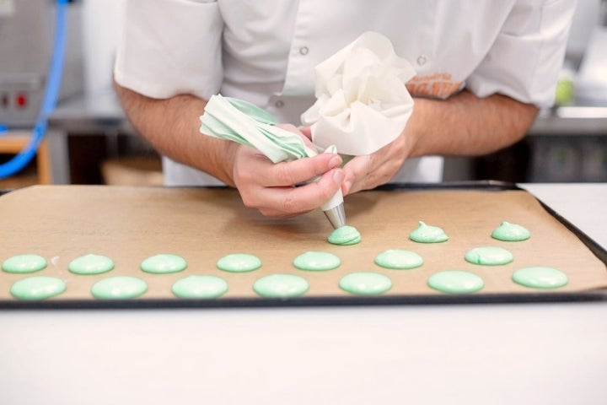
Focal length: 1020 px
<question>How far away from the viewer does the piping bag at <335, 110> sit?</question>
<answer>39.0 inches</answer>
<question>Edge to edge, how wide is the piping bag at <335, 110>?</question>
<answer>6.1 inches</answer>
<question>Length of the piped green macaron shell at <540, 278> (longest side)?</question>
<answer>1.8 inches</answer>
